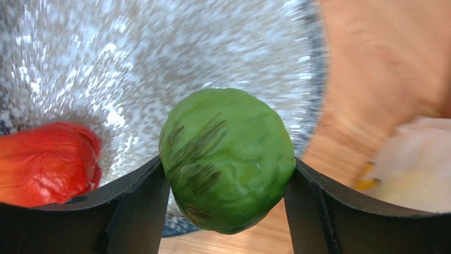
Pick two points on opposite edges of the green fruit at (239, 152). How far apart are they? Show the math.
True size ≈ 6.0 cm
Opposite edges: (168, 180), (288, 134)
Size in pixels = sqrt((288 - 168)^2 + (180 - 134)^2) = 129 px
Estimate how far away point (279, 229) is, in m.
0.278
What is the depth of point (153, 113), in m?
0.191
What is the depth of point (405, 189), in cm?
26.5
